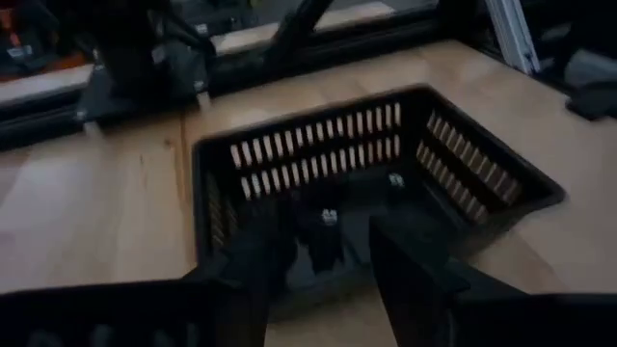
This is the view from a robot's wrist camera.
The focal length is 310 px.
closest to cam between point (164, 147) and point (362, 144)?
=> Point (362, 144).
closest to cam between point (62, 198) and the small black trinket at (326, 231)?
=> The small black trinket at (326, 231).
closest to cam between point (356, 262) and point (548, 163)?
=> Point (356, 262).
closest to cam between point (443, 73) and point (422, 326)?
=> Point (422, 326).
